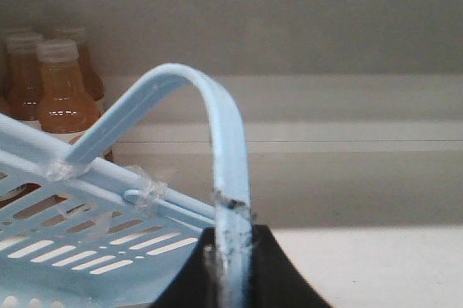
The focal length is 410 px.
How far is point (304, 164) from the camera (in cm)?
57.1
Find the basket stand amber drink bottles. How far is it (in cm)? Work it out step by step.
Location: (58, 92)
Edges: (68, 39), (68, 133)
Size in pixels = 133 − 39 = 94 px
True size ≈ 9.1 cm
Distance = focal length × true size / size in pixels = 410 × 9.1 / 94 = 39.7 cm
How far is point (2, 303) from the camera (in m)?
0.283
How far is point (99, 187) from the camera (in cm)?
17.4
